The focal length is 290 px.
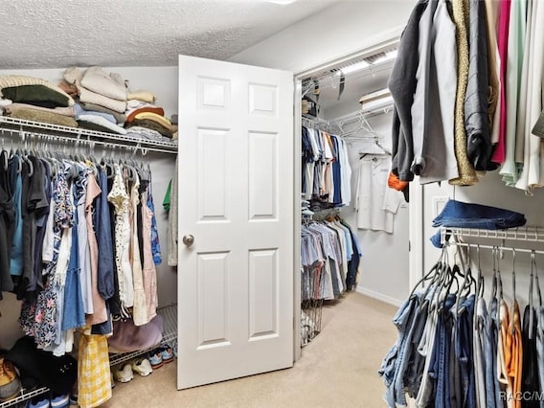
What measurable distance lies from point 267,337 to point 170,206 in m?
1.13

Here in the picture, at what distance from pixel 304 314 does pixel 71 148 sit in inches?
85.4

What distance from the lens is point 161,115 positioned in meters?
2.04

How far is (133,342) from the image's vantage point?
174 centimetres

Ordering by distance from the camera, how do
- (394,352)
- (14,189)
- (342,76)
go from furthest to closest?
(342,76), (14,189), (394,352)

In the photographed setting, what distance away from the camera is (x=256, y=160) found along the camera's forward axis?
1.88m

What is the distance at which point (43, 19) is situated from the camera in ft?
4.45

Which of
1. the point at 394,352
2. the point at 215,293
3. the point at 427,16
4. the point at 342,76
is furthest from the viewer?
the point at 342,76

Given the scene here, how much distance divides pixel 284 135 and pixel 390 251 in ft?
6.94

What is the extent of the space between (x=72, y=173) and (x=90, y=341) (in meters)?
0.88

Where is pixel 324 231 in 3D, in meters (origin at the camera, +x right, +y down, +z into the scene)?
(0.50, 0.27, 2.79)

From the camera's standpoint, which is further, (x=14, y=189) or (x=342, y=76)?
(x=342, y=76)

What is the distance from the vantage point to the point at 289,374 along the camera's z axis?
6.19 ft

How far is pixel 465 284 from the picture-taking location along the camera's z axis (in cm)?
91

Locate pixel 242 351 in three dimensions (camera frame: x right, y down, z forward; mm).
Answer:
(-192, 956, 1850)

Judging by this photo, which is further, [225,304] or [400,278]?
[400,278]

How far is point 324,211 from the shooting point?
3.25 meters

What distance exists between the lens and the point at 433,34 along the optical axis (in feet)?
2.65

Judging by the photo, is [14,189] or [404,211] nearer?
[14,189]

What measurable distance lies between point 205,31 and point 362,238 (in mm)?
2835

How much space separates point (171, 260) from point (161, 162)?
0.77 m

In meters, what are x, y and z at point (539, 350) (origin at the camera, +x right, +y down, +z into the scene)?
(0.67, 0.37, 0.74)

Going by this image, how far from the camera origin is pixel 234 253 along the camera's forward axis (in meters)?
1.83
